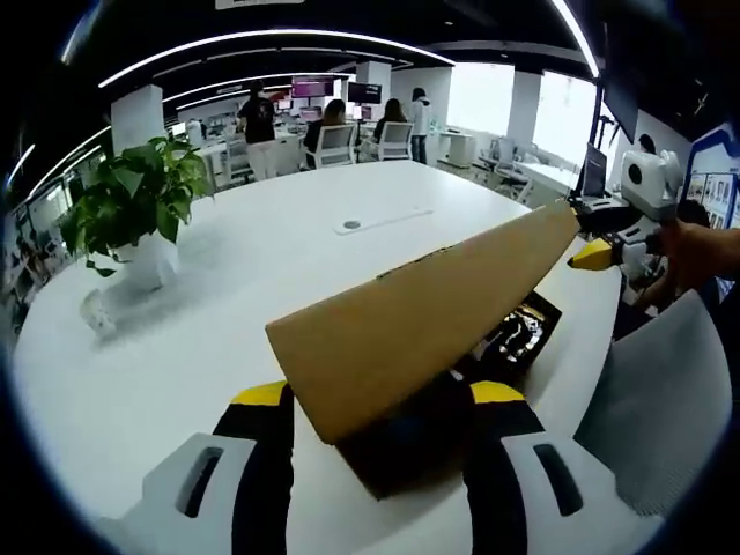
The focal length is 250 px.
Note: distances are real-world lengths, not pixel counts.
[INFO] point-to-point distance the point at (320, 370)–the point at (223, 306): 348 mm.
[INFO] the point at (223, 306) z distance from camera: 346 mm.
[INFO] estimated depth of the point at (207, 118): 4080 mm.
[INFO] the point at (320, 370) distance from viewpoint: 89 mm.
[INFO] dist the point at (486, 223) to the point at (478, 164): 4590 mm.
